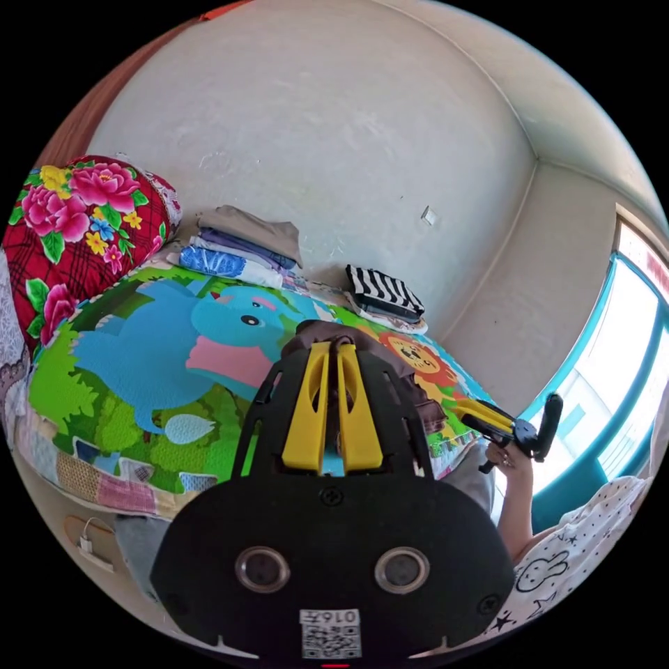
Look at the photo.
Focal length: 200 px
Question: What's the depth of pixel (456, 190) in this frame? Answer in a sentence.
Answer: From the viewpoint of this photo, pixel (456, 190) is 1035mm away.

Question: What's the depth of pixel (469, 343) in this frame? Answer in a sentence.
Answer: From the viewpoint of this photo, pixel (469, 343) is 1697mm away.

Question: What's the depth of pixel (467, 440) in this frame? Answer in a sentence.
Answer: From the viewpoint of this photo, pixel (467, 440) is 450mm away.

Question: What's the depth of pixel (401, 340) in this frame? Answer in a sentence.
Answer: From the viewpoint of this photo, pixel (401, 340) is 918mm away.

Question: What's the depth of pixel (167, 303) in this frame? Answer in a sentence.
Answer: From the viewpoint of this photo, pixel (167, 303) is 369mm away.

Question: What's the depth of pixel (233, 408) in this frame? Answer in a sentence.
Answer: From the viewpoint of this photo, pixel (233, 408) is 268mm away.

